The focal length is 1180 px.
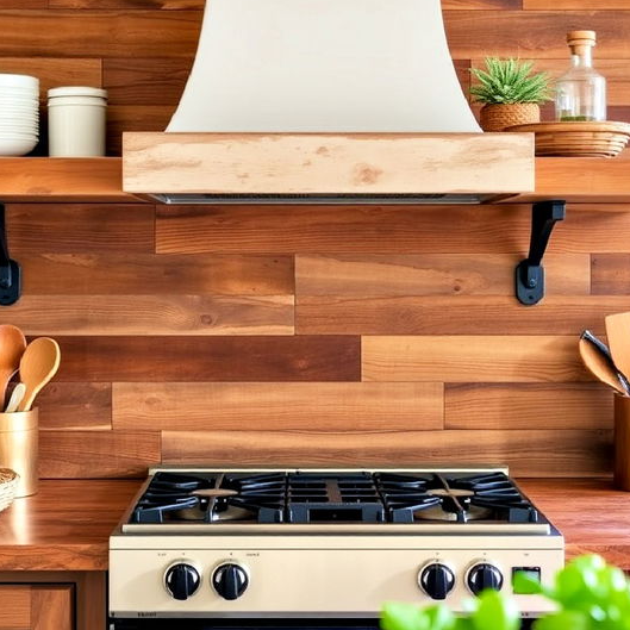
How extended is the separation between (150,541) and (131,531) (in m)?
0.04

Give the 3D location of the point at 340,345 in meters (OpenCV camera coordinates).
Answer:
(0.06, 0.07, 2.64)

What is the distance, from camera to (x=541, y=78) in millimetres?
2394

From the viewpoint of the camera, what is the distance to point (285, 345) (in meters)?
2.64

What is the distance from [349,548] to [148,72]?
1189 mm

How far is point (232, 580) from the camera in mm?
1975

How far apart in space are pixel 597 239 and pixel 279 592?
3.75 feet

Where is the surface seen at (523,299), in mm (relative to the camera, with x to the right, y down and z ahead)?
(464, -34, 2638)

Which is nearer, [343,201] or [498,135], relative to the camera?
[498,135]

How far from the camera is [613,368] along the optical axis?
8.39 ft

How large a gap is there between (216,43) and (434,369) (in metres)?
0.88

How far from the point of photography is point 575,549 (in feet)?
6.61

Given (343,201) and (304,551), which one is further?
(343,201)

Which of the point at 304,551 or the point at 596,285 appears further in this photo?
the point at 596,285

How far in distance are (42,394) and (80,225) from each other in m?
0.39

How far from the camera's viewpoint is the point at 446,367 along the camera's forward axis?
2.64 metres

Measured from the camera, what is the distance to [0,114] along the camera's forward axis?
7.72ft

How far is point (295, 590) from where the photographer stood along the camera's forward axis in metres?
2.01

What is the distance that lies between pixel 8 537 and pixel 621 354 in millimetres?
1335

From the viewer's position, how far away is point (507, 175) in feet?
7.06

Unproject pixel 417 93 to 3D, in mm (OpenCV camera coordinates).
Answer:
(194, -421, 2247)
